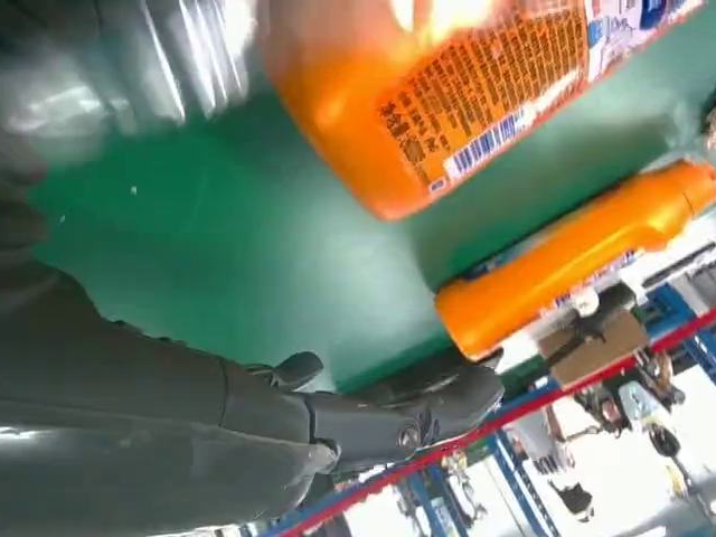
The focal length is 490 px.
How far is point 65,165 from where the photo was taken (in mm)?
179

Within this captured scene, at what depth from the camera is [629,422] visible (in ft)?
11.433

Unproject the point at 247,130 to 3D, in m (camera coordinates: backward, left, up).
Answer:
(-0.202, 0.045, 0.057)

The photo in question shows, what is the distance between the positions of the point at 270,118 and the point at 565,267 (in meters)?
0.306

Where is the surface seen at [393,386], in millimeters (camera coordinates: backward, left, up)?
(-701, -52, -172)

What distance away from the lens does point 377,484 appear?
2.550m

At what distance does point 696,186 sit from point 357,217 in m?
0.312

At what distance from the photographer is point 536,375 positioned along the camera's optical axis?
230.1 cm

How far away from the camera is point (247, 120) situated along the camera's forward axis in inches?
7.78

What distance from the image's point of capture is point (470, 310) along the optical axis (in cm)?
43.9

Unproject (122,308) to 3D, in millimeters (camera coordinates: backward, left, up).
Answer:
(-284, 136, -23)

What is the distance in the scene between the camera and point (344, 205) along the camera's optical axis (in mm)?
285

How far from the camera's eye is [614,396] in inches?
139.40

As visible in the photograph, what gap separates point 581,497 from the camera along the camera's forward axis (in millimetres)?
3010
